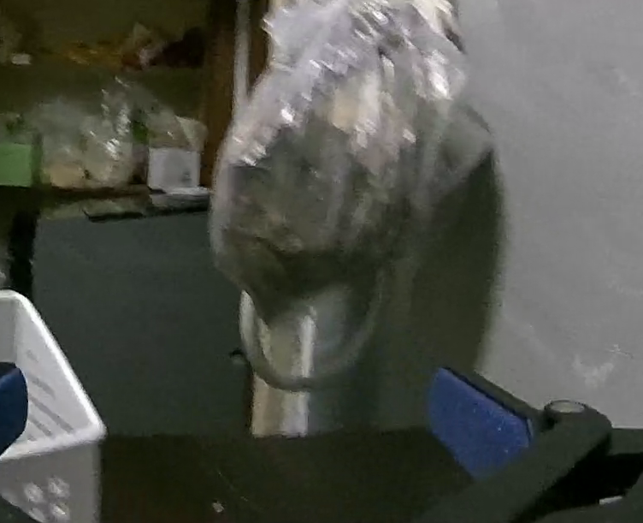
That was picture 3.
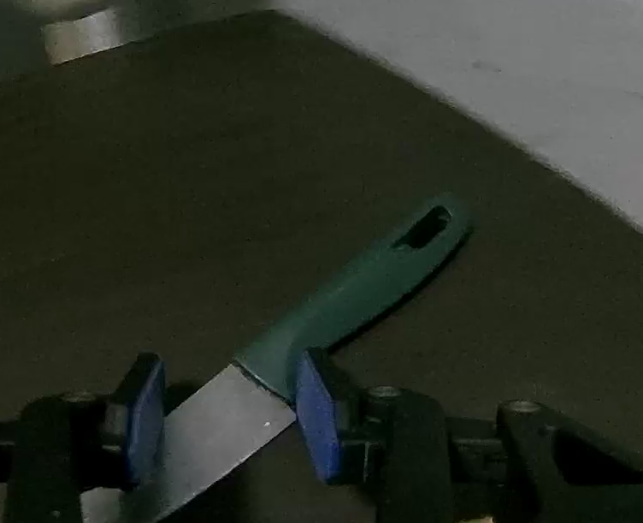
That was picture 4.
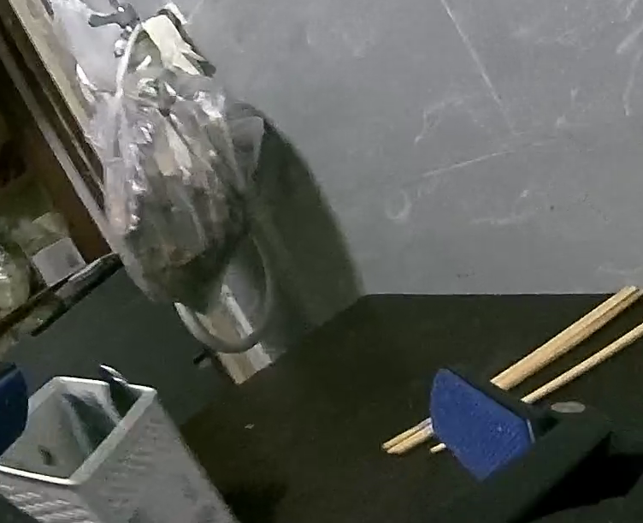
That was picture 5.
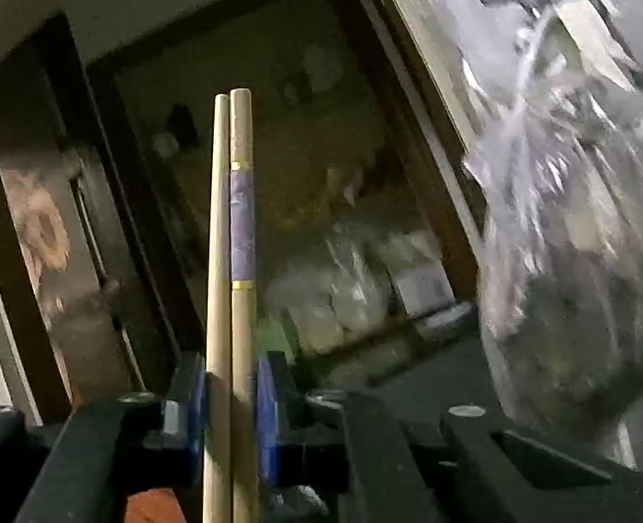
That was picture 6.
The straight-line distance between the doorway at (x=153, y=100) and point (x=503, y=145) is 183.3 cm.
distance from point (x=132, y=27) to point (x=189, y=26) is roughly 21.2 cm
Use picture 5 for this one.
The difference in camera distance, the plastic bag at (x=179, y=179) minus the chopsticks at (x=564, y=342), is 22.2 cm.
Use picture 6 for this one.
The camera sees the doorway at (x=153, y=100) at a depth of 210.4 cm.
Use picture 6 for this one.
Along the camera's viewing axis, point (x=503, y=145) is 48.6 cm out.
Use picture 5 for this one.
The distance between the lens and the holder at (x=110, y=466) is 36.8 cm.
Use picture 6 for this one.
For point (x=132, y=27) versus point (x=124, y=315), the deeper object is point (x=132, y=27).
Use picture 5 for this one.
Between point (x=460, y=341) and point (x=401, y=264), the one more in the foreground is point (x=460, y=341).
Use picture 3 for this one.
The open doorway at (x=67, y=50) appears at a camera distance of 177.6 cm.
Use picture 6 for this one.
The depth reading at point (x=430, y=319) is 188.3 cm.
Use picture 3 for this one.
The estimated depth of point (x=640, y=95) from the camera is 37.9 cm.
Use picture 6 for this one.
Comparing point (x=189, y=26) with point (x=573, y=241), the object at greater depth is point (x=189, y=26).
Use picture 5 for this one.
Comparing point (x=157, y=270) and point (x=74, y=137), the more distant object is point (x=74, y=137).
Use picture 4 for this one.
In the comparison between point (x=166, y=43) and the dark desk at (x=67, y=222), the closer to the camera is the dark desk at (x=67, y=222).
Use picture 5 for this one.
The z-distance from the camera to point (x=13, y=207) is 199.2 cm.
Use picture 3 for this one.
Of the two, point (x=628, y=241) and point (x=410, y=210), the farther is point (x=410, y=210).
